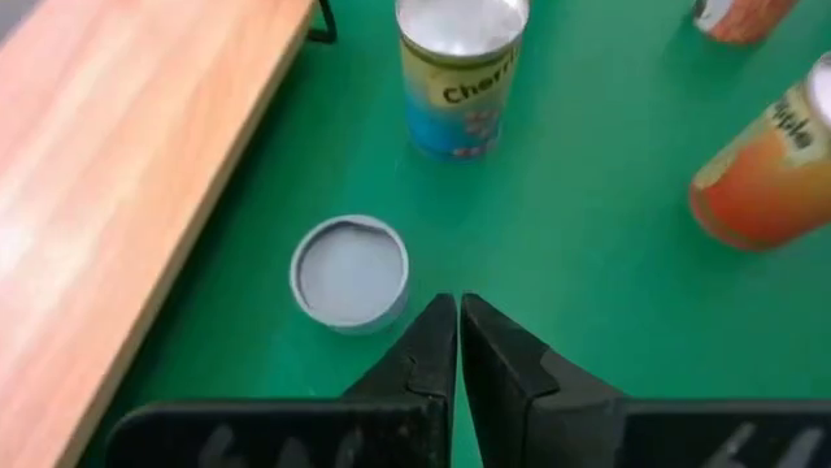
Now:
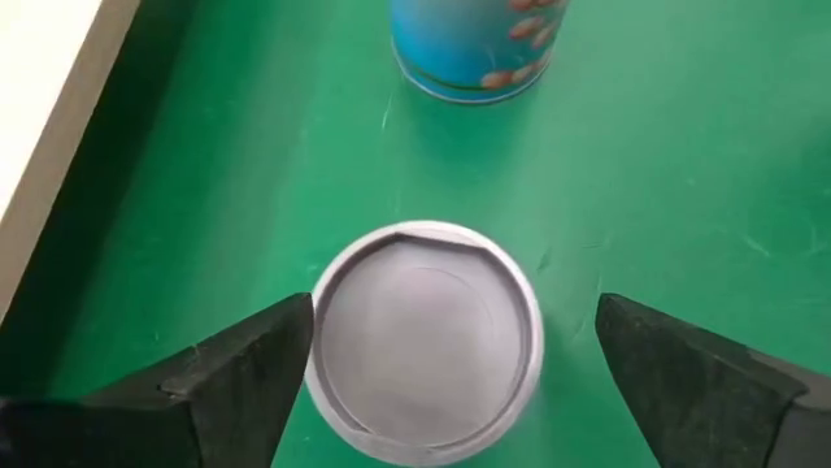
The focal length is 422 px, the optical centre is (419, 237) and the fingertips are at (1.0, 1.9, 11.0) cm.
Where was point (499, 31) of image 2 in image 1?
[460, 129]
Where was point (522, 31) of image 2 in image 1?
[473, 130]
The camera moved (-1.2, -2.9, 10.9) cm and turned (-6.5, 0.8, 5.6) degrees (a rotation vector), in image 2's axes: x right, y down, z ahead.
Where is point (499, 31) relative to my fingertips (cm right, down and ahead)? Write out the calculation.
Match in image 1: (460, 129)
Lens distortion: small
Without the rotation = (460, 129) rotated by (6.5, -0.8, -5.6) degrees = (442, 73)
Parallax in x = 442 − 499 = -57 px
Pixels from centre = 442 − 419 = 23 px
Depth = (focal length × move right − pixels from centre × move ahead) ÷ parallax = (422 × (-1.2) − 23 × 10.9) ÷ (-57) = (-506.4 − 250.7) ÷ (-57) = -757.1 ÷ (-57) = 13.3 cm
Right of the camera = (x − centre x) × depth ÷ focal length = (499 − 419) × 13.3 ÷ 422 = 2.5 cm
Down from the camera = (y − centre y) × depth ÷ focal length = (31 − 237) × 13.3 ÷ 422 = -6.5 cm
Offset = (right, down, depth) − fingertips = (2.5, -6.5, 13.3) − (1.0, 1.9, 11.0) = (1.5, -8.4, 2.3) cm
Between the fingers? no
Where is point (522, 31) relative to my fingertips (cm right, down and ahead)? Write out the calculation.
Match in image 1: (473, 130)
Lens distortion: small
Without the rotation = (473, 130) rotated by (6.5, -0.8, -5.6) degrees = (455, 73)
Parallax in x = 455 − 522 = -67 px
Pixels from centre = 455 − 419 = 36 px
Depth = (focal length × move right − pixels from centre × move ahead) ÷ parallax = (422 × (-1.2) − 36 × 10.9) ÷ (-67) = (-506.4 − 392.4) ÷ (-67) = -898.8 ÷ (-67) = 13.4 cm
Right of the camera = (x − centre x) × depth ÷ focal length = (522 − 419) × 13.4 ÷ 422 = 3.3 cm
Down from the camera = (y − centre y) × depth ÷ focal length = (31 − 237) × 13.4 ÷ 422 = -6.5 cm
Offset = (right, down, depth) − fingertips = (3.3, -6.5, 13.4) − (1.0, 1.9, 11.0) = (2.3, -8.4, 2.4) cm
Between the fingers? no
